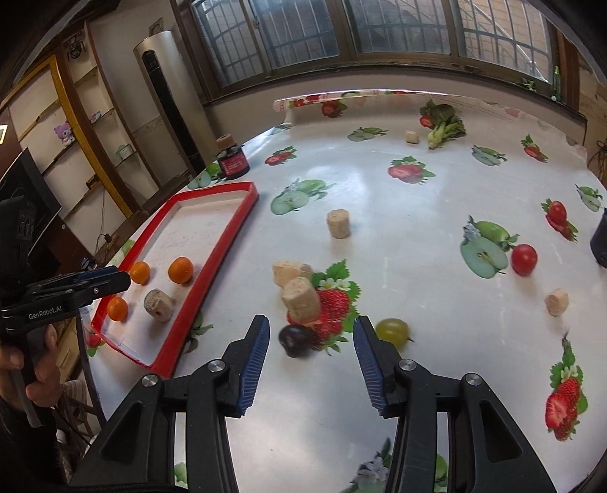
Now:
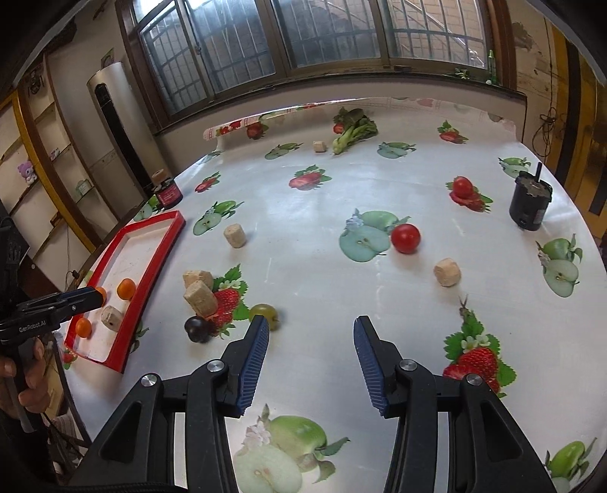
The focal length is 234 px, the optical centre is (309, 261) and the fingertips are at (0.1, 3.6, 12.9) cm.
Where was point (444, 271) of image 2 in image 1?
[558, 301]
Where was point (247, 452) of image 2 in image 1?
[357, 491]
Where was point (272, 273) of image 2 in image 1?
[391, 277]
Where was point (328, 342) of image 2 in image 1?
[460, 367]
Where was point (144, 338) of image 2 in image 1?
[206, 338]
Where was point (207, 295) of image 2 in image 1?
[313, 297]
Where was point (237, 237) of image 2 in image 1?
[343, 226]
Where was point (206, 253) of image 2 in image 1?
[293, 238]
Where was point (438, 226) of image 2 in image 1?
[541, 250]
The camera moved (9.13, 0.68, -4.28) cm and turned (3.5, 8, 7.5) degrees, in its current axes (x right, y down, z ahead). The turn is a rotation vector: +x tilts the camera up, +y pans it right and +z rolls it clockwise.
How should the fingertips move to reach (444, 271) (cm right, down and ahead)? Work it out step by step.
Match in image 1: (558, 301)
Lens distortion: too large to triangulate
Estimated depth ~ 19.0 cm
Right of the camera ~ 12.4 cm
Down from the camera ~ 1.0 cm
From the fingertips = (right, down, depth) - fingertips = (12.4, 1.0, 19.0) - (0.1, 3.6, 12.9) = (12.3, -2.6, 6.1) cm
If I closed now, would that point be between the fingertips? no
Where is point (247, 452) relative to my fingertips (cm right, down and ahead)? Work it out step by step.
Match in image 1: (357, 491)
Lens distortion: too large to triangulate
Estimated depth ~ 13.9 cm
Right of the camera ~ -5.1 cm
Down from the camera ~ 15.8 cm
From the fingertips = (right, down, depth) - fingertips = (-5.1, 15.8, 13.9) - (0.1, 3.6, 12.9) = (-5.2, 12.2, 1.0) cm
If I closed now, would that point be between the fingertips? no
